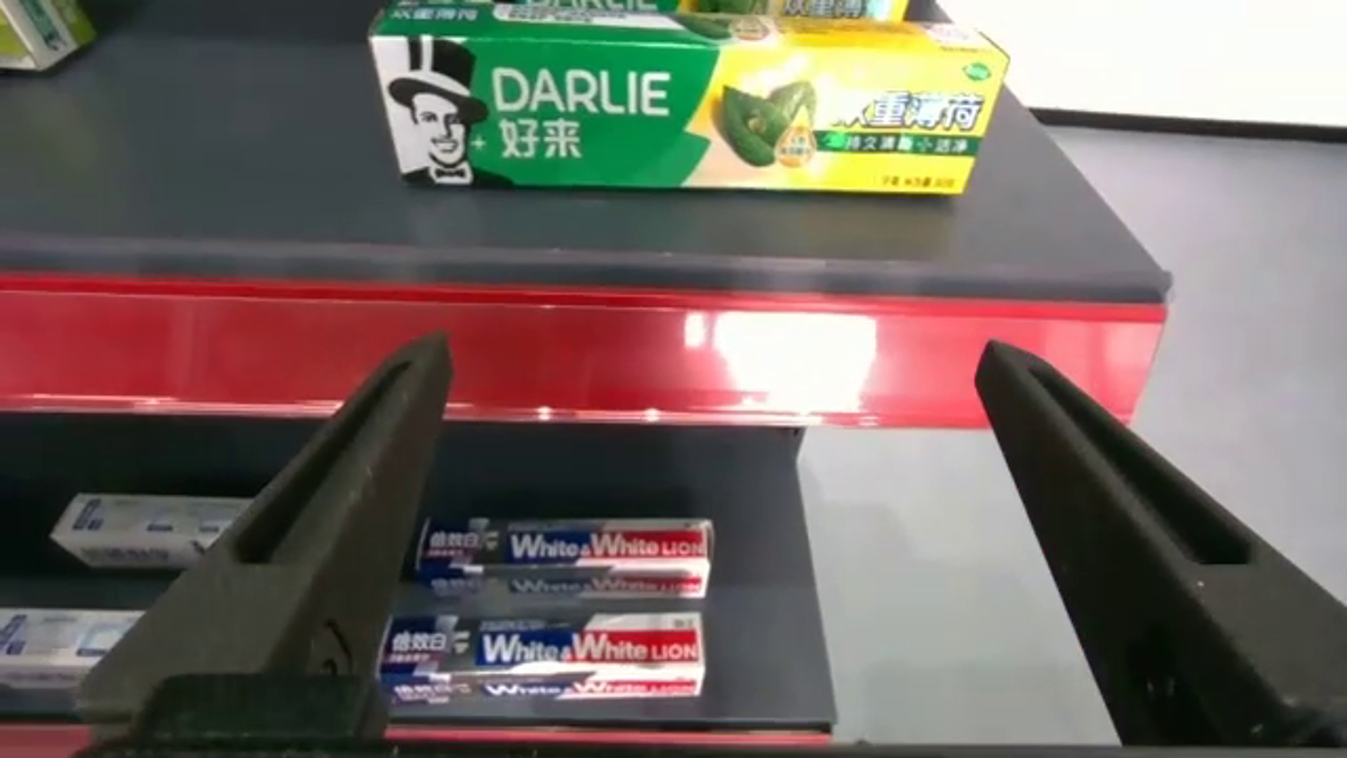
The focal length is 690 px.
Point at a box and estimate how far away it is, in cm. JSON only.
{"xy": [539, 95], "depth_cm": 21.0}
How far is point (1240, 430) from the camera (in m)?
1.51
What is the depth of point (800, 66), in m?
0.21
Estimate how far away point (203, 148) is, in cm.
24.1
